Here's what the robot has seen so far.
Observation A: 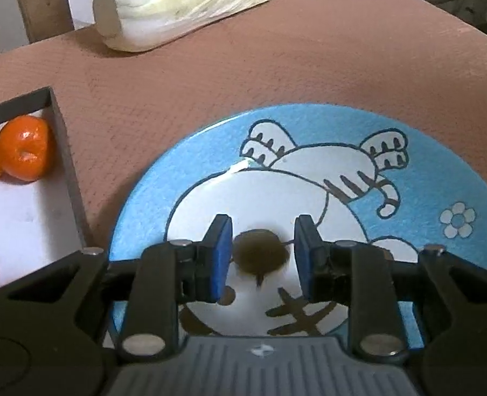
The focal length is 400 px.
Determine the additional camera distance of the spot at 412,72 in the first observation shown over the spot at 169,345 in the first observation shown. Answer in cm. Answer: 25.9
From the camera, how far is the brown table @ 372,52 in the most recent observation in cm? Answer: 34.5
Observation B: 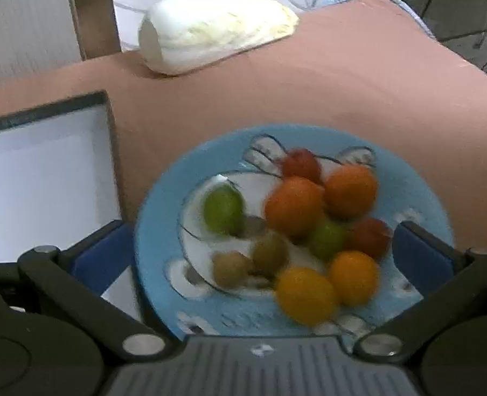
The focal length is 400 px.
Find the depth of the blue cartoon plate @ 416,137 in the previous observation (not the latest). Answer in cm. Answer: 22.8
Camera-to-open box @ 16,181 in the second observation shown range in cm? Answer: 32.1
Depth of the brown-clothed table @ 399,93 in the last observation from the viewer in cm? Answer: 40.2
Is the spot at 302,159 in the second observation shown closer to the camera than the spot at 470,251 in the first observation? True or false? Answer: False.
